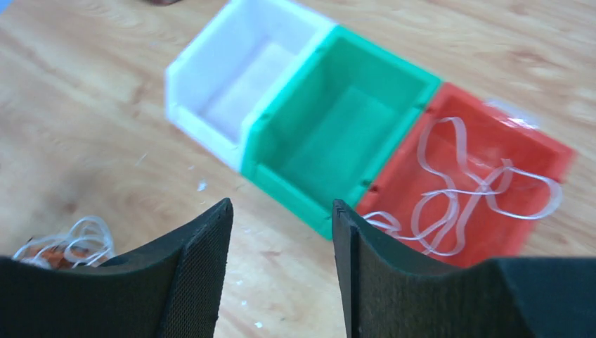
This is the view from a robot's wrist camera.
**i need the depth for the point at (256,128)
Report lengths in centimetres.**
~28.6 centimetres

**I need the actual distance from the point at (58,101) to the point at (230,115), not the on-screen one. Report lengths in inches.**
~10.3 inches

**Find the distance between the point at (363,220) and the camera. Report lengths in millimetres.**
~113 millimetres

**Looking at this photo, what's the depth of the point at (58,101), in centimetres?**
~42.7 centimetres

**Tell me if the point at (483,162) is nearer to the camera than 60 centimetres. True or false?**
true

